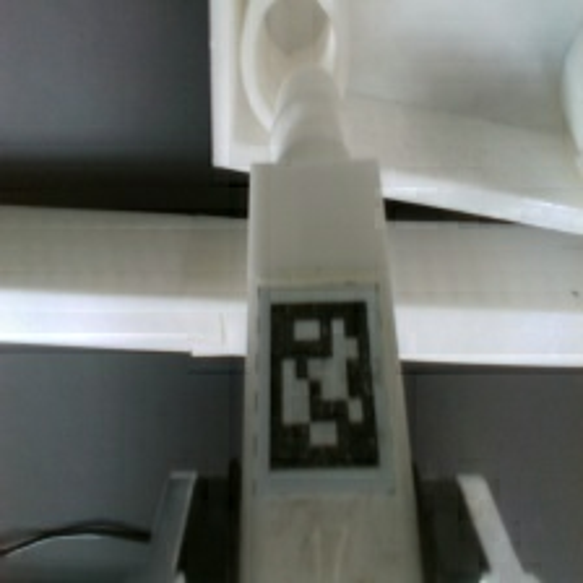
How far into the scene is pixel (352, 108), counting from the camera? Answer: Around 0.158 metres.
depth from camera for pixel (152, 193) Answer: The depth is 0.187 metres.
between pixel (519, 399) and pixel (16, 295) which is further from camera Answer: Farther: pixel (519, 399)
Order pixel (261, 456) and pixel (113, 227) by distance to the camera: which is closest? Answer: Pixel (261, 456) is closest.
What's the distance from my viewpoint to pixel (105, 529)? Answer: It's about 0.331 metres away.
